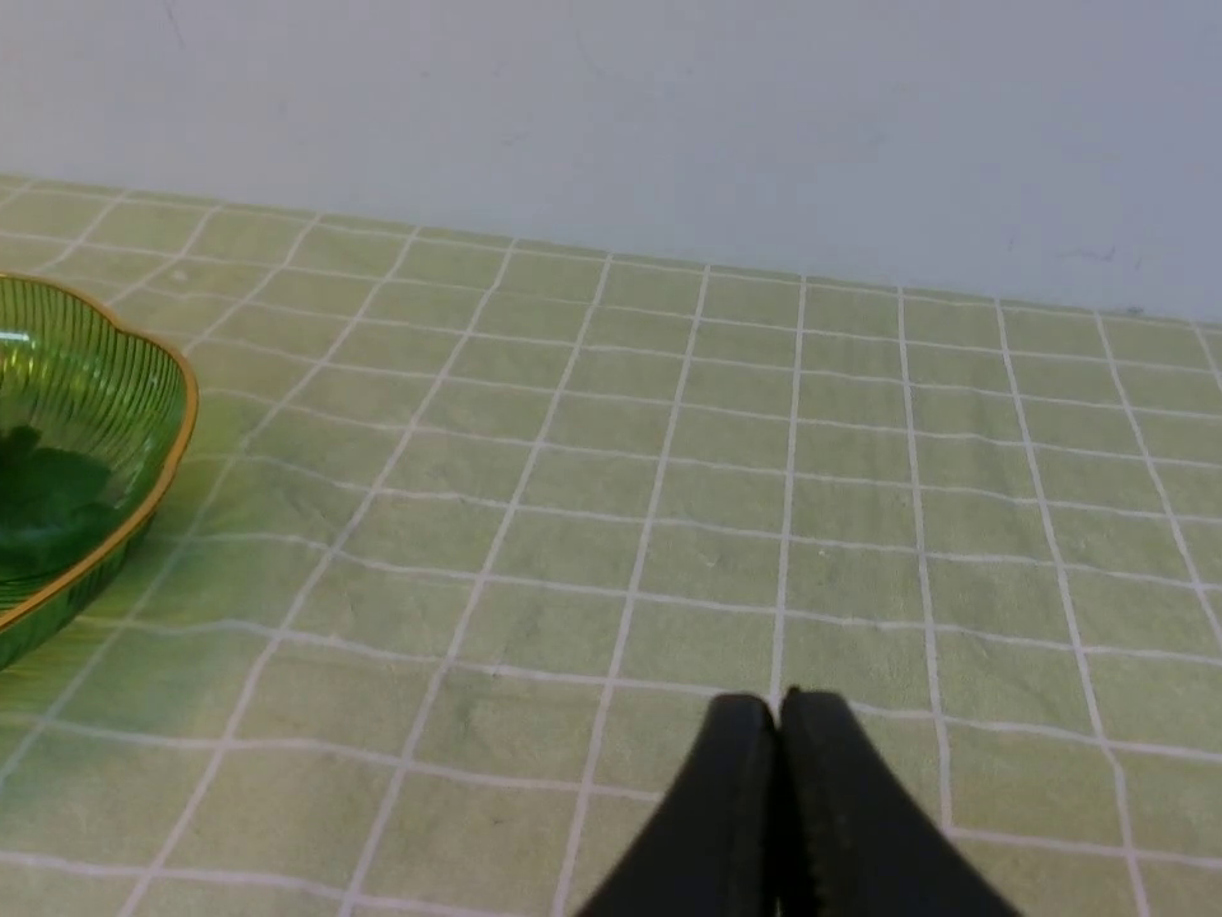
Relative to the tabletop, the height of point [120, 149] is 22 millimeters.
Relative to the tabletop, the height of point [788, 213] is 31 millimeters.
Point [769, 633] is 0 millimeters above the tabletop.
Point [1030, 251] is 26 millimeters above the tabletop.
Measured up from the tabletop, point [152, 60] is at 66 millimeters.
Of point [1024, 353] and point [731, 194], point [731, 194] is higher.
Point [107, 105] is 43 millimeters above the tabletop.
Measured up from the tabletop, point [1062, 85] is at 101 millimeters.
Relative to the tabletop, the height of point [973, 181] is 56 millimeters.
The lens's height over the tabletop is 227 millimeters.
